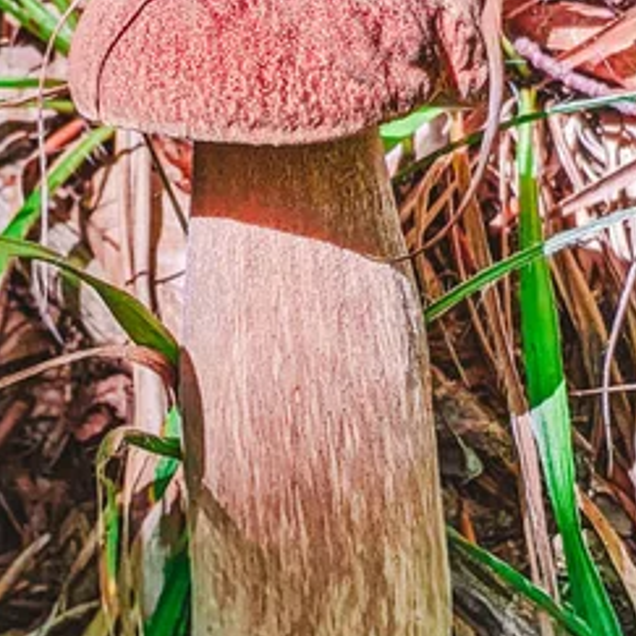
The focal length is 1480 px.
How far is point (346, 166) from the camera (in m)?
0.24
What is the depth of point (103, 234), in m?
0.32
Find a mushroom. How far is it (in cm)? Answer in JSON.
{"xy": [299, 328], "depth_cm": 23.7}
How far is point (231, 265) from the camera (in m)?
0.24
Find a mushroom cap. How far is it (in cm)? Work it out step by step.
Position in the image: (276, 35)
Edges: (71, 51), (475, 19)
Span in pixels = √((475 - 71)² + (51 - 19)²) = 405 px
Physical span ≈ 5.8 cm
Distance from the camera = focal length · physical span / span in pixels = 1480 · 5.8 / 405 = 21.2 cm
